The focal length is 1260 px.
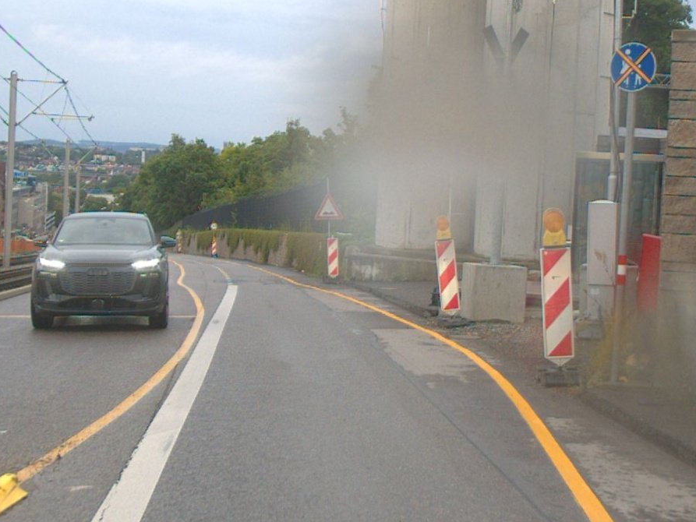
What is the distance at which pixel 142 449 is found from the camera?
27.7 feet

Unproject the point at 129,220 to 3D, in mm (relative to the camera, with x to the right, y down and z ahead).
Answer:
(-3435, -605, 19686)

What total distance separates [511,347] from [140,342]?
4706mm

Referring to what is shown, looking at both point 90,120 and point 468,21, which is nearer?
point 468,21

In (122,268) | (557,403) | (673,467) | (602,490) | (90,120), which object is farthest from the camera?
(90,120)

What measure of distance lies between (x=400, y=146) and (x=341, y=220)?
8883 millimetres

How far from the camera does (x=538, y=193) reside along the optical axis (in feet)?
108

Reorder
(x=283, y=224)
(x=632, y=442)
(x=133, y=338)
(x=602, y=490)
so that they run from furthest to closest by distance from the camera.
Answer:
(x=283, y=224) > (x=133, y=338) > (x=632, y=442) > (x=602, y=490)

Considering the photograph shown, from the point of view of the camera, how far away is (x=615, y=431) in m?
9.51

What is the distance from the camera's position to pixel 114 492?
7.13 m

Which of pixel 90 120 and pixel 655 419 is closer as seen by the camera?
pixel 655 419

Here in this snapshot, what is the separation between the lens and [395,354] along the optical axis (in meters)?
14.9

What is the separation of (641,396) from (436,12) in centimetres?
2582

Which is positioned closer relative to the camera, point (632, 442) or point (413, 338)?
point (632, 442)

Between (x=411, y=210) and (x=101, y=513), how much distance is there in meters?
29.4

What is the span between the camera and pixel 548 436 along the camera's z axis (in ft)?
30.4

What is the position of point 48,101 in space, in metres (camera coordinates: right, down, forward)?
(-11.93, -6.05, 49.73)

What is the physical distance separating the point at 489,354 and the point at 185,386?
4.54 m

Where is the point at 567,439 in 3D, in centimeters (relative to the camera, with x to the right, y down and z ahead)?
(160, 124, 928)

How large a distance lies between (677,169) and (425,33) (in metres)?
24.8

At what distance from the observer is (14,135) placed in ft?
163

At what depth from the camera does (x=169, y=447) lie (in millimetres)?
8607

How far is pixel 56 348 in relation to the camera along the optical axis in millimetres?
15109
